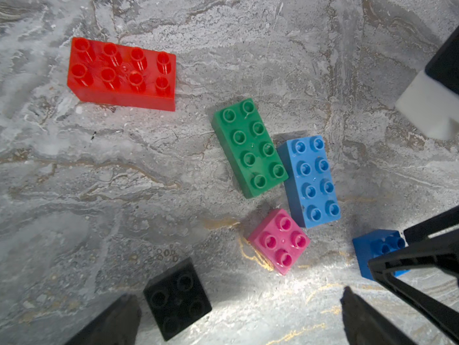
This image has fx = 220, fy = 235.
Question: With the gripper opened to 0.6 inches, will the light blue brick at pixel (311, 180) fit between the fingers?
Answer: nope

Question: Please compute the straight-line distance between the pink brick at pixel (280, 241) and the red brick at pixel (122, 74).
Answer: Between the pink brick at pixel (280, 241) and the red brick at pixel (122, 74), the distance is 5.9 inches.

Question: I need the actual distance from the black brick at pixel (177, 300) to the green brick at pixel (249, 148), not the on-screen one.
Answer: The straight-line distance between the black brick at pixel (177, 300) and the green brick at pixel (249, 148) is 4.0 inches.

Question: Depth estimate for the pink brick at pixel (280, 241), please.
Answer: The z-distance from the camera to the pink brick at pixel (280, 241) is 6.0 inches.

